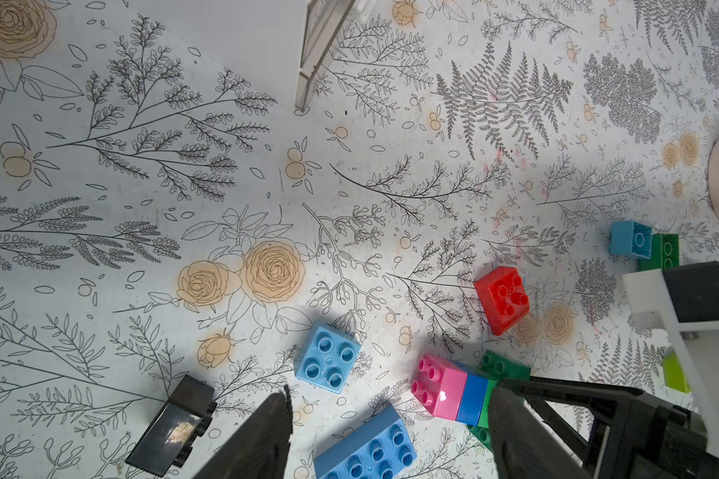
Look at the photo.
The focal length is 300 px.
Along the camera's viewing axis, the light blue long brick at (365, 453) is 197 millimetres out.
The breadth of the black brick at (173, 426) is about 22 millimetres.
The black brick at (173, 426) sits 149 millimetres from the camera.
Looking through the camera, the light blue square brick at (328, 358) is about 189 millimetres away.
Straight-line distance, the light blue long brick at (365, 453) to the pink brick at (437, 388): 62 millimetres.
